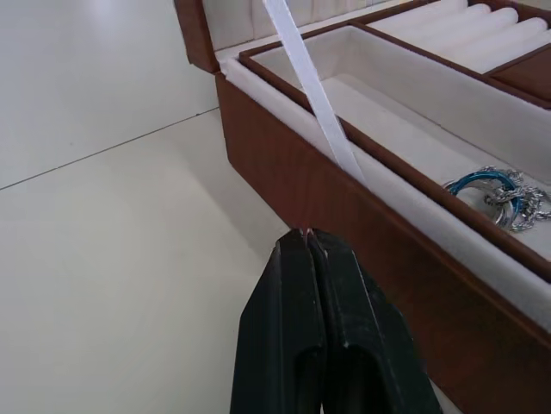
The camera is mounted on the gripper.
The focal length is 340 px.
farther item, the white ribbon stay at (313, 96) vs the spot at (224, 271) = the spot at (224, 271)
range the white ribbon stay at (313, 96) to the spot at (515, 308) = 0.076 meters
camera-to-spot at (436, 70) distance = 0.137 meters
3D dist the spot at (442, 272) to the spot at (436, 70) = 0.092 meters
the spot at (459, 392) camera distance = 0.097 meters
